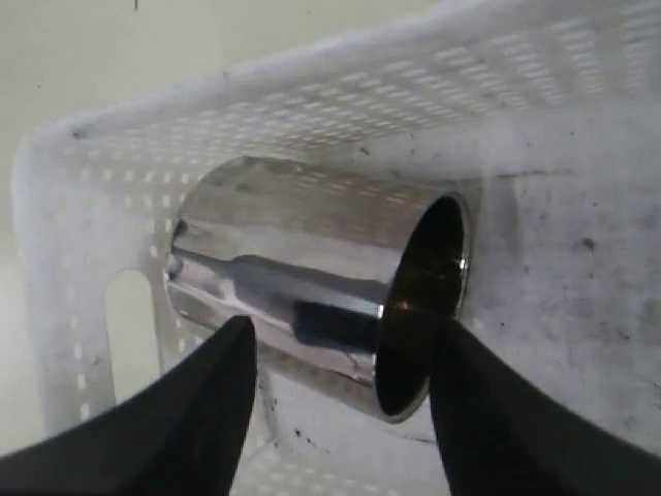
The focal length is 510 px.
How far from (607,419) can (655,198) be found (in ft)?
0.22

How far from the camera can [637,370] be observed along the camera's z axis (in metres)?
0.15

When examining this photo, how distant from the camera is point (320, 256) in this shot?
13.2 cm

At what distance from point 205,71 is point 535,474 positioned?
0.21 m

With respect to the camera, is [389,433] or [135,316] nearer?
[389,433]

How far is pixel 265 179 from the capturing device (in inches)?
6.03

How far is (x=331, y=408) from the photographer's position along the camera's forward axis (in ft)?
0.68

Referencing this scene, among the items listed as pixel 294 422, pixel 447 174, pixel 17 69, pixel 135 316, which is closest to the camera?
pixel 447 174

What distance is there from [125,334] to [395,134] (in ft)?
0.62

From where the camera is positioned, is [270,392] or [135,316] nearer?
[270,392]

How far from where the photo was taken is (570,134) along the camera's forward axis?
15.5 centimetres

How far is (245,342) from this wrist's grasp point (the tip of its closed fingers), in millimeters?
26

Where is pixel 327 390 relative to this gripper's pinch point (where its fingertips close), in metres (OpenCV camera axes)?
(-0.002, 0.011, 0.021)

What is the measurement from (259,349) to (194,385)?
0.212ft

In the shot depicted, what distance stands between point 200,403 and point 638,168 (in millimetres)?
134

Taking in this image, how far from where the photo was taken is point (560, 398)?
160 mm

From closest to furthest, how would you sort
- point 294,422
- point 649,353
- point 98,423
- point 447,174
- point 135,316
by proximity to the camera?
point 98,423
point 649,353
point 447,174
point 294,422
point 135,316

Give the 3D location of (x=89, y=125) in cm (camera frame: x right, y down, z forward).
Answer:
(-6.8, -2.9, 14.6)

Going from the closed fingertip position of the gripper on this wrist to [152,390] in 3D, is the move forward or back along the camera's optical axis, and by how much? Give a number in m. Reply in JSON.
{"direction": "back", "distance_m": 0.038}

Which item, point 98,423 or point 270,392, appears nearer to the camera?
point 98,423

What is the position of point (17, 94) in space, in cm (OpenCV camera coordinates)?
(-19.6, -8.4, 32.2)

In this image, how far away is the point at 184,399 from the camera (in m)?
0.08

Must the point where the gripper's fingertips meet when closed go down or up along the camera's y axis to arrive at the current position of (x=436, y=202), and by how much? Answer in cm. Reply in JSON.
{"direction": "up", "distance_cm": 4.1}

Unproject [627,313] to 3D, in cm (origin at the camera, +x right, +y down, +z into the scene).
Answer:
(8.7, 2.5, 15.0)

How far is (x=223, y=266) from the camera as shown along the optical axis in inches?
5.78

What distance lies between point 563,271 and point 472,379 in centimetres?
8.3

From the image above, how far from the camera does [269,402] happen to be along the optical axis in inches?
8.88
